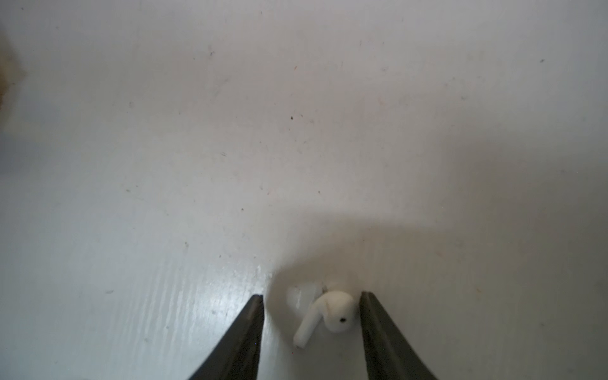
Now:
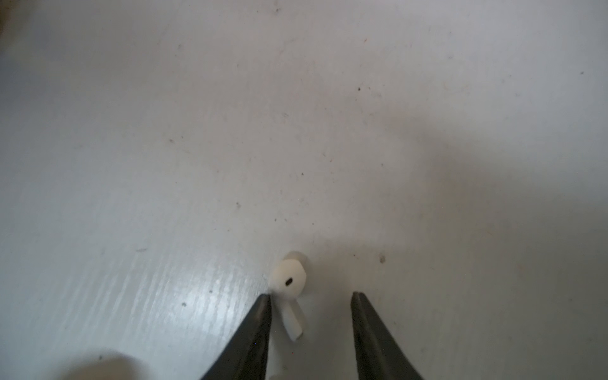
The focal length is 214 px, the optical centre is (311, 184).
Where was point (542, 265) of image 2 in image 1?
[507, 285]
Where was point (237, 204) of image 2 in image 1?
[187, 244]
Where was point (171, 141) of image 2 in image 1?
[128, 191]
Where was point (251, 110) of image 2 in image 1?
[194, 153]
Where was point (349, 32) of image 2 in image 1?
[281, 61]
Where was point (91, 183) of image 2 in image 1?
[68, 235]
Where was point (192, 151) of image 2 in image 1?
[145, 198]
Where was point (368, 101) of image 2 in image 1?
[302, 128]
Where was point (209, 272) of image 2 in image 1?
[166, 309]
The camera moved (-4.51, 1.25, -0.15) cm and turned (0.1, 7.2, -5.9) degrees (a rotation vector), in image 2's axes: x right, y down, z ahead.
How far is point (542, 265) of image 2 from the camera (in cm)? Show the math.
Same point in image 1: (507, 285)
Lens distortion: small
Corrected for the turn = (507, 285) rotated by (-0.1, -7.2, 5.9) degrees = (453, 292)
Parallax in x = 453 - 542 = -89 px
Pixels from centre = 453 - 311 = 142 px
Depth = (focal length × move right - pixels from centre × move ahead) / parallax = (214 × (-4.51) - 142 × (-0.15)) / (-89) = (-965.14 - (-21.3)) / (-89) = -943.84 / (-89) = 10.6 cm
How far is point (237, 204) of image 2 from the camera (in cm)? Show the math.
Same point in image 1: (187, 244)
Lens distortion: small
Corrected for the turn = (187, 244) rotated by (-0.1, -7.2, 5.9) degrees = (142, 234)
Parallax in x = 142 - 237 = -95 px
Pixels from centre = 142 - 311 = -169 px
Depth = (focal length × move right - pixels from centre × move ahead) / parallax = (214 × (-4.51) - (-169) × (-0.15)) / (-95) = (-965.14 - 25.35) / (-95) = -990.49 / (-95) = 10.4 cm
